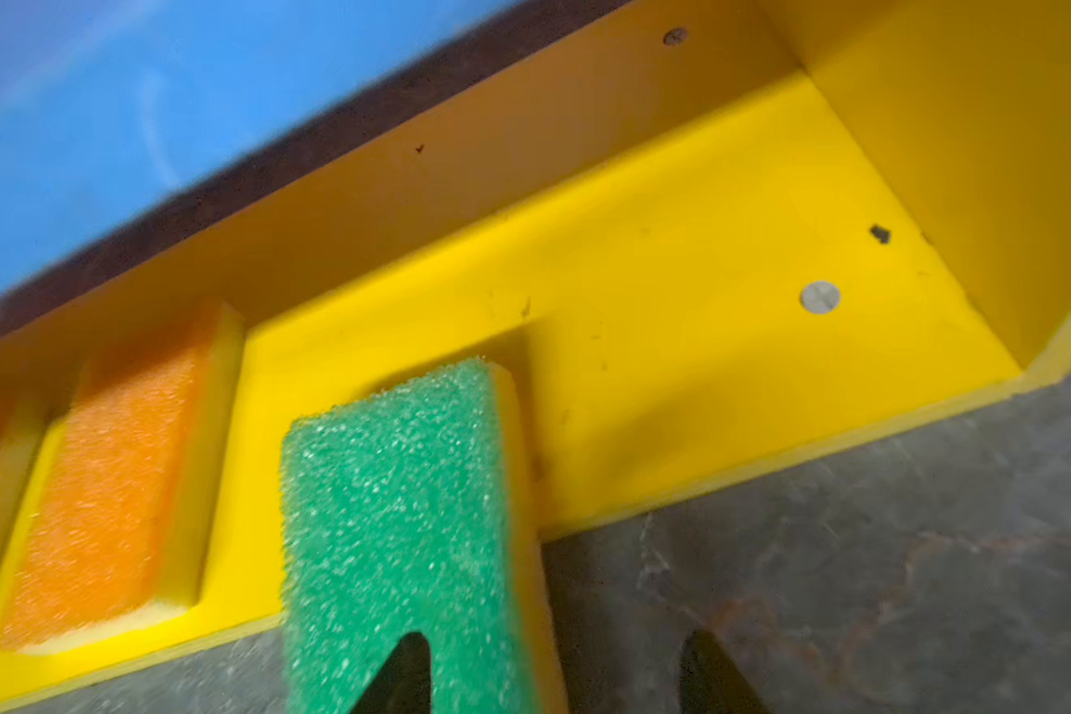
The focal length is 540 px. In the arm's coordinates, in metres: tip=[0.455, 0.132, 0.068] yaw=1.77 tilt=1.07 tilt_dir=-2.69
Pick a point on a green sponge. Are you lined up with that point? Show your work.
Green sponge: at (401, 519)
Where the gripper would land if it went straight down: (630, 675)
Offset right in the image ≈ -0.048 m
Offset up in the image ≈ 0.034 m
Image right, in the arm's axes = (cos(yaw), sin(yaw)) = (cos(1.77), sin(1.77)) = (-0.198, 0.980)
Image up, in the arm's axes = (-sin(yaw), cos(yaw)) = (-0.980, -0.198)
Move = offset right × image right + offset up × image up = -0.048 × (-0.198, 0.980) + 0.034 × (-0.980, -0.198) = (-0.024, -0.054) m
Goal = tip + move = (0.455, 0.132) + (-0.024, -0.054) = (0.431, 0.078) m
Length of the move = √((-0.024)² + (-0.054)²) = 0.059 m
Lined up (within 0.02 m)? 0.059 ≥ 0.02, so no
